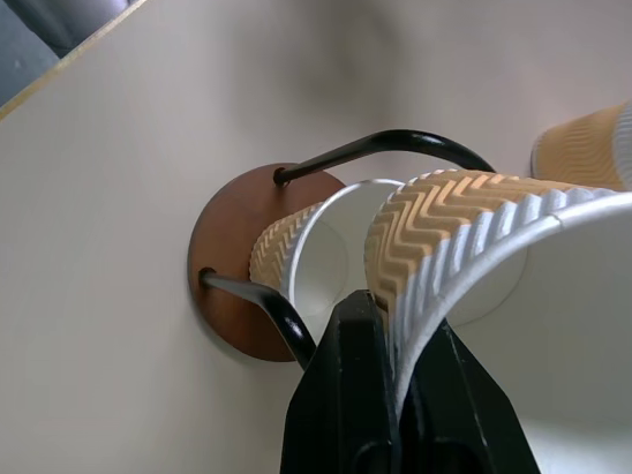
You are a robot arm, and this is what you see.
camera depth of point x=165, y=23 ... 0.230 metres
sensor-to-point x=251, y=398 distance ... 0.250 metres
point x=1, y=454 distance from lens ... 0.204 metres
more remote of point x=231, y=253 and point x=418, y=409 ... point x=231, y=253
